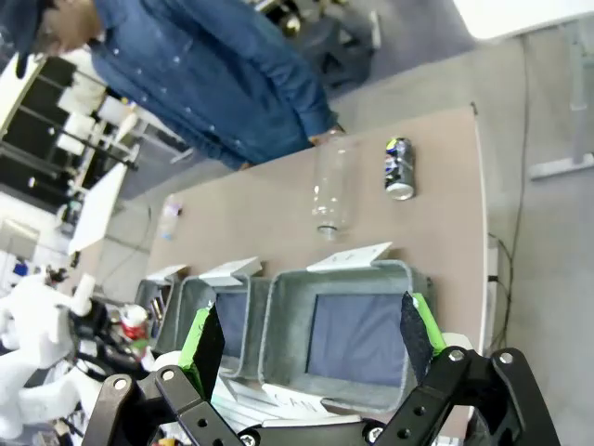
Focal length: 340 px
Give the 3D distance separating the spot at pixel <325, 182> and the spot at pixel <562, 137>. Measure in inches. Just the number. 48.3
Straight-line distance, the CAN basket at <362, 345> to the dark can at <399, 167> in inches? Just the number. 13.0
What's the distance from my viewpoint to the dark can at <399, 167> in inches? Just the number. 23.7
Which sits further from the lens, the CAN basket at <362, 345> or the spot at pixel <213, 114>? spot at pixel <213, 114>
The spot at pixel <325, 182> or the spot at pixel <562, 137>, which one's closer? spot at pixel <325, 182>
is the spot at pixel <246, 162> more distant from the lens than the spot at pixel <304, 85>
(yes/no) Yes.
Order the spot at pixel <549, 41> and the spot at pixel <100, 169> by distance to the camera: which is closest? spot at pixel <549, 41>
